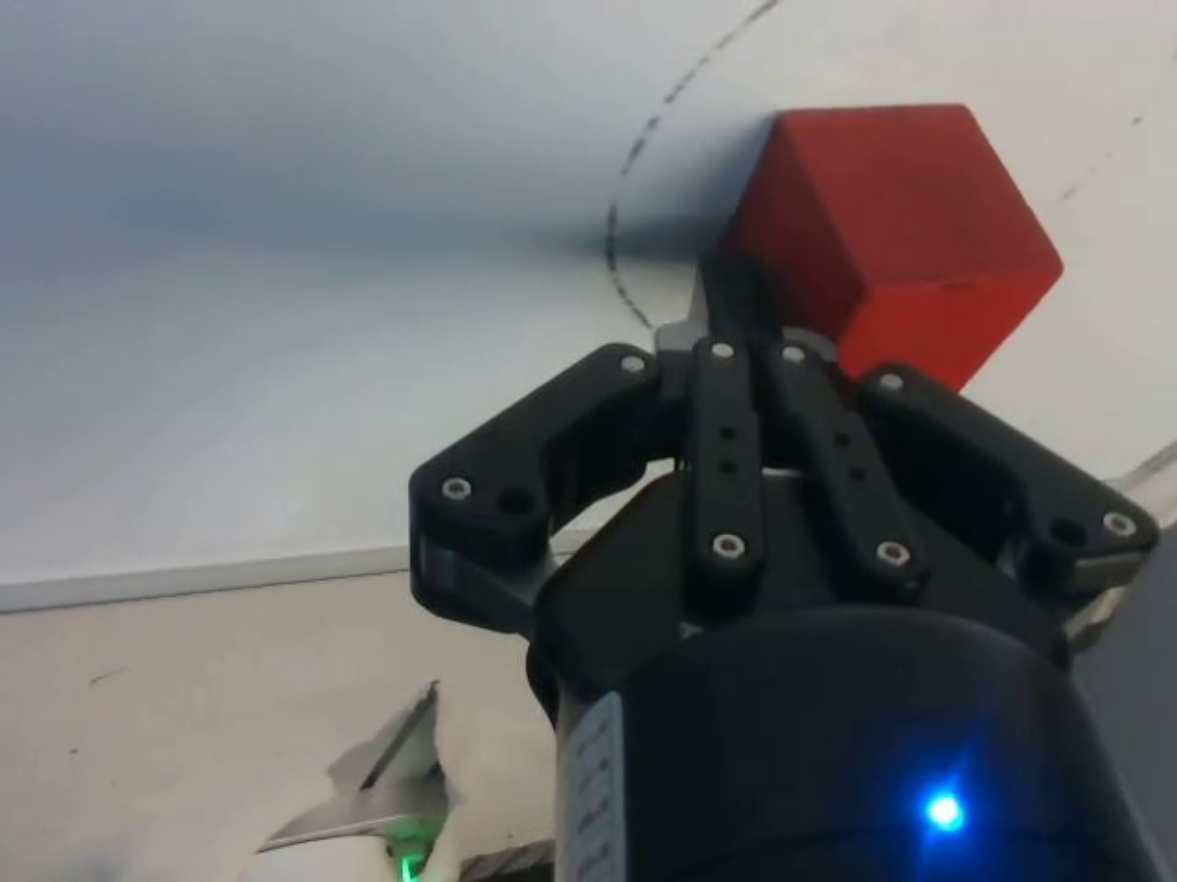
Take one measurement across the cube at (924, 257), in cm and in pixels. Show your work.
Physical span: about 7.0 cm
Edges: (775, 122), (1010, 334)
Span in pixels = sqrt((1010 - 775)^2 + (334 - 122)^2) = 316 px
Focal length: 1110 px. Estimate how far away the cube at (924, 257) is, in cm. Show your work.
Distance from the camera = focal length * physical span / span in pixels = 1110 * 7.0 / 316 = 24.6 cm
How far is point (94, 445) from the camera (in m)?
0.289
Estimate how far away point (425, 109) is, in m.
0.222
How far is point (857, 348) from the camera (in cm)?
23.5
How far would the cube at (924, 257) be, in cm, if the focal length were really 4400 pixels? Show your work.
Distance from the camera = focal length * physical span / span in pixels = 4400 * 7.0 / 316 = 97.5 cm
